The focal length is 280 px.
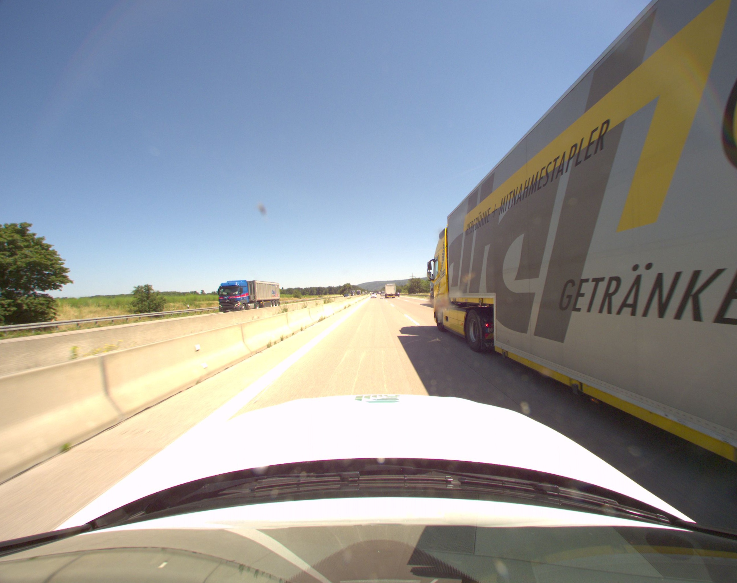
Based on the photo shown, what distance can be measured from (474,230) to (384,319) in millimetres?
9547

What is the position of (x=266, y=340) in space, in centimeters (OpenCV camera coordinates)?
(-317, 145, 812)

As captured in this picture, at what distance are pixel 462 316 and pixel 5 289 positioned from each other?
33481 mm

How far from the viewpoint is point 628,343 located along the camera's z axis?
2.73 meters

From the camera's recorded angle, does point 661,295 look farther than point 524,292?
No

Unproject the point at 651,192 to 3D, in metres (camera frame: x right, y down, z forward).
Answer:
(2.49, -0.86, 2.47)

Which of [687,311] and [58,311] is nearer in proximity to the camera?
[687,311]

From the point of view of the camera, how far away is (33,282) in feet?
72.2

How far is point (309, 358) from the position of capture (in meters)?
6.44

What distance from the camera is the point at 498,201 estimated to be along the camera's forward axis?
5495 mm

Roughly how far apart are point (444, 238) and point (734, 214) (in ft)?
26.9

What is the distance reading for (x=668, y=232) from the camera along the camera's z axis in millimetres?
2344

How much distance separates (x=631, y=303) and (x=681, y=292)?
433mm

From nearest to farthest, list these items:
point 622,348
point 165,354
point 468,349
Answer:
point 622,348 → point 165,354 → point 468,349

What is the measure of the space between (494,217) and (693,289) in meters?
3.81

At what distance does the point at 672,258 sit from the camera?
7.55ft

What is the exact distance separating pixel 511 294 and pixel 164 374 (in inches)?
231

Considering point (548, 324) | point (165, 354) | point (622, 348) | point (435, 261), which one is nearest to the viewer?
point (622, 348)

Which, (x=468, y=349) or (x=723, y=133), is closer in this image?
(x=723, y=133)

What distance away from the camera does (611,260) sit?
114 inches

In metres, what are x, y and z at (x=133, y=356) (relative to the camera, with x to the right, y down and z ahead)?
(-3.38, 0.92, 3.89)

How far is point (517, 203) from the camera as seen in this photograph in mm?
4748

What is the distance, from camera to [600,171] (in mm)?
3020
